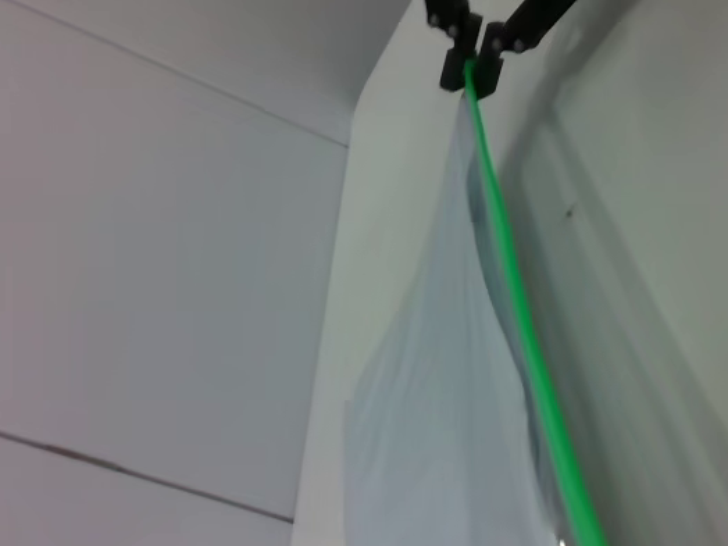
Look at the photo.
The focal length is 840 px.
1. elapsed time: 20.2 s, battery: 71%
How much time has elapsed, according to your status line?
20.2 s
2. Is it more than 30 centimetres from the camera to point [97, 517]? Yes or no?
yes
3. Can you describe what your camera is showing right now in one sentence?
Black gripper fingers at the top of the view meet the end of a long green strip, beside a pale, thin sheet-like item, with plain whitish panels around them.
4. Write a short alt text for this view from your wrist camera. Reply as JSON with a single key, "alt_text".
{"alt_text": "Black gripper fingers at the end of a long green strip beside a pale sheet, among plain whitish surfaces"}
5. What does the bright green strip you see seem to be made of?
Probably plastic
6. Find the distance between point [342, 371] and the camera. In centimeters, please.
approximately 57.0 centimetres
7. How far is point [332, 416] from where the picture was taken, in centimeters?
approximately 55.4 centimetres
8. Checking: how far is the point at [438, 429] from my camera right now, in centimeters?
approximately 37.6 centimetres
